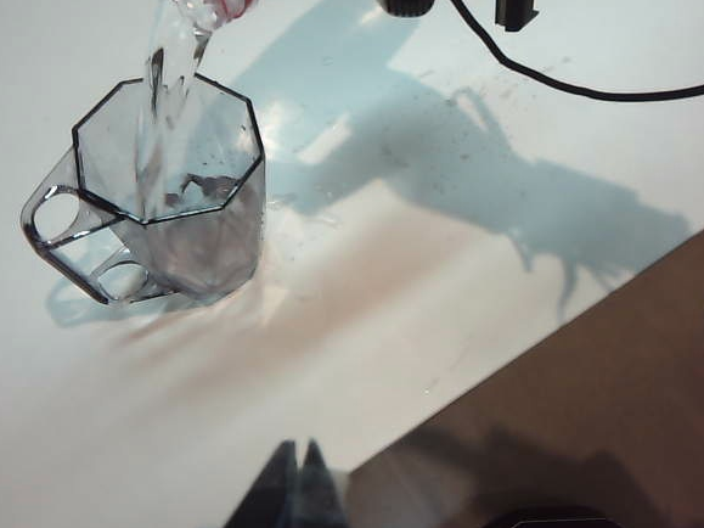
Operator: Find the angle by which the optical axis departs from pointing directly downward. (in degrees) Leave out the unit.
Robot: 26
